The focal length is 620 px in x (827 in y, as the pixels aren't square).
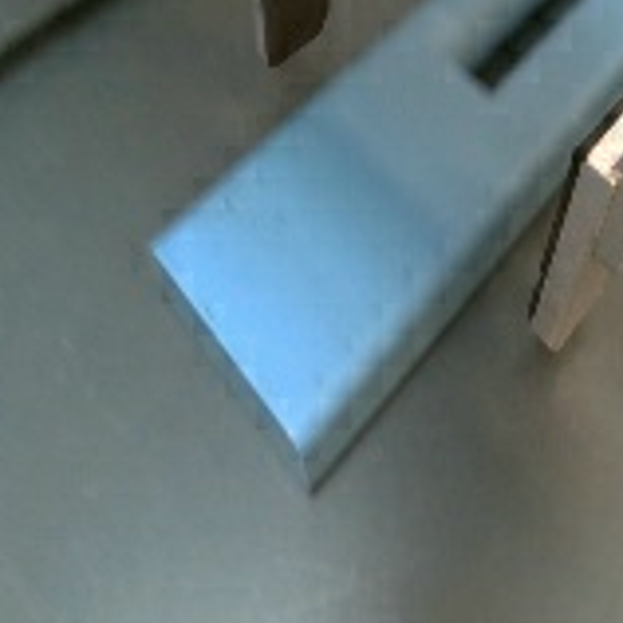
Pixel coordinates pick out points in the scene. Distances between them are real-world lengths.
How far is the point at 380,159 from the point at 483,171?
2.3 centimetres

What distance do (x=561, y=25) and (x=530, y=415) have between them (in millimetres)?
75

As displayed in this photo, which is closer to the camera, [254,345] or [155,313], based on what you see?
[254,345]

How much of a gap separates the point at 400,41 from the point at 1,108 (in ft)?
0.380

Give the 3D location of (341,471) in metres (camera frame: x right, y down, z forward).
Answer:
(0.006, 0.025, 0.128)

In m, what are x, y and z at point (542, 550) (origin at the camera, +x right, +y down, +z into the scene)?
(0.045, 0.035, 0.117)

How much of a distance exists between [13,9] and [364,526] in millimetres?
150

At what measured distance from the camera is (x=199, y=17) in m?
0.192

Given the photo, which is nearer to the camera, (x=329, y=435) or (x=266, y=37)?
(x=329, y=435)

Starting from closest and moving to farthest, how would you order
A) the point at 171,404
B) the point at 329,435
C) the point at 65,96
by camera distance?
the point at 329,435
the point at 171,404
the point at 65,96

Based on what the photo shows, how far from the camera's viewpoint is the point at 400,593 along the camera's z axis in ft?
0.384

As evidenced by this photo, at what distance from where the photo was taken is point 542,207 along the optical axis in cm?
14.9

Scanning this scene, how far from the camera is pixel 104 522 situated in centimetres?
12.9

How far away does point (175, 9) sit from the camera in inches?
7.70

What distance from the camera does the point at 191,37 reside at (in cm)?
18.9

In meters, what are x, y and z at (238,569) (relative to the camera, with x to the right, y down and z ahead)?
(-0.014, 0.037, 0.122)

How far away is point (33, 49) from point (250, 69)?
0.067 metres

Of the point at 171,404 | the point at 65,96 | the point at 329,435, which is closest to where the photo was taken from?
the point at 329,435

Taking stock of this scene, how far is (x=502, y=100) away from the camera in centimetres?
13.9

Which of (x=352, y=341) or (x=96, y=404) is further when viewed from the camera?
(x=96, y=404)

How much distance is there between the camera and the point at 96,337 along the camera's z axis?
0.148 m

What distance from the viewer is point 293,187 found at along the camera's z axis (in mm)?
134

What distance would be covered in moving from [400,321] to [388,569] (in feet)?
0.117
